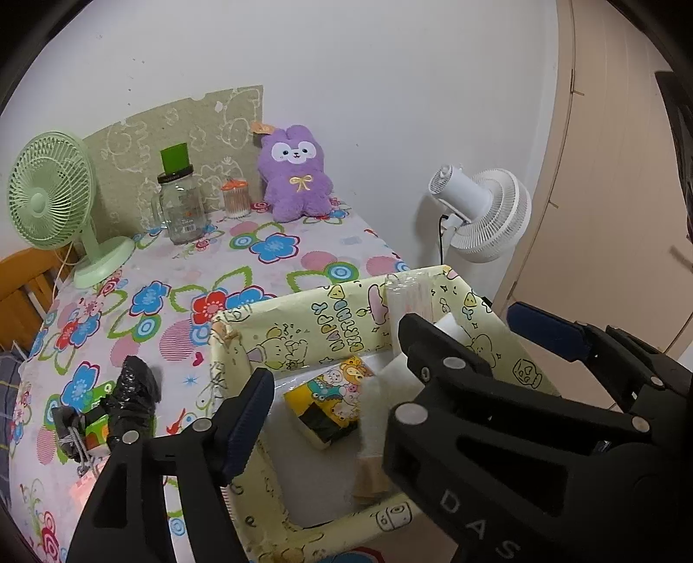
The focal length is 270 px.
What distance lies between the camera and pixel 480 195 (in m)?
0.584

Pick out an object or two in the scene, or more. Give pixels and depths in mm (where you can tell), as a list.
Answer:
- flowered counter [269,260]: 387 mm
- clear plastic packet [407,299]
- purple plush rabbit [297,173]: 456 mm
- yellow cartoon-print box [334,323]: 202 mm
- green desk fan [52,199]
- glass jar [180,208]

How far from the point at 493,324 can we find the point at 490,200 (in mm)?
567

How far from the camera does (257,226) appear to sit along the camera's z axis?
470 millimetres

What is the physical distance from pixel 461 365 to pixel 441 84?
2.582 feet

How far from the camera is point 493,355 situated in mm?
173

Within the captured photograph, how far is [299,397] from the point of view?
0.191 metres

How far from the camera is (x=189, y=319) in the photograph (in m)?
0.291

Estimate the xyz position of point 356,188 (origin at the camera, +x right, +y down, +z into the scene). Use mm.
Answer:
(18, -301, 657)

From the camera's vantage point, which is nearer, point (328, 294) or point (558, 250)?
point (328, 294)

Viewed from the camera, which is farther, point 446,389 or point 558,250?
point 558,250

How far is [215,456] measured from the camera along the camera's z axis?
0.211ft

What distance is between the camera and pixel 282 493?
15.7 cm

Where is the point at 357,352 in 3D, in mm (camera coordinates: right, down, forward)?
(7, 44, 232)

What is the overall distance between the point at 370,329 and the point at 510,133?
96.0 cm

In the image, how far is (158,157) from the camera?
402mm

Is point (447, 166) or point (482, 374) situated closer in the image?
point (482, 374)

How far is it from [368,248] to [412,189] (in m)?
0.417
